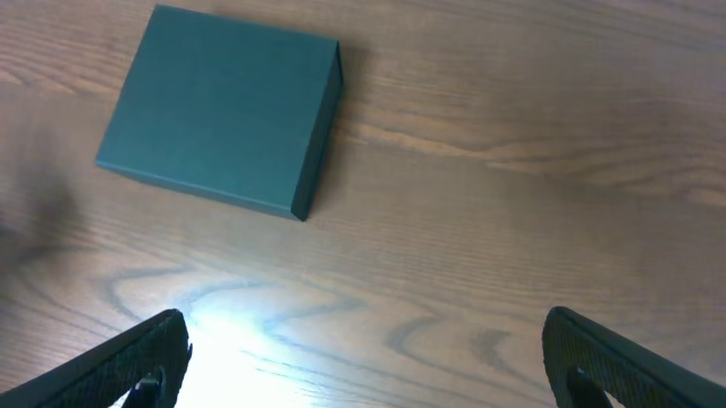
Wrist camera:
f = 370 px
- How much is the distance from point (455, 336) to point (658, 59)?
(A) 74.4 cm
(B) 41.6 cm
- B
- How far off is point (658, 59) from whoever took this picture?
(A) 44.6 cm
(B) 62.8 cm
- A
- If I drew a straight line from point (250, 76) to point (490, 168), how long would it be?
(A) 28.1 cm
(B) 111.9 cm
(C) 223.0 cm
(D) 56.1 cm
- A
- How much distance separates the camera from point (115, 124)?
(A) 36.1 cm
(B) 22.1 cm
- A
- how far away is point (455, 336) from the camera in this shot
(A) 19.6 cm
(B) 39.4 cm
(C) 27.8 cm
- B
